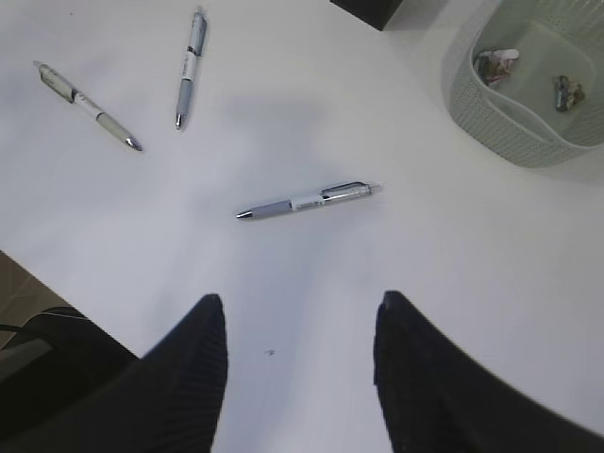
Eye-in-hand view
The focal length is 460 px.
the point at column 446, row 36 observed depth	0.538 m
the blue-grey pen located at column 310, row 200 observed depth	0.460 m
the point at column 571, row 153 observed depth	0.420 m
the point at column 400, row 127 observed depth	0.501 m
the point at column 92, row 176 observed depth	0.462 m
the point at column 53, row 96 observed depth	0.483 m
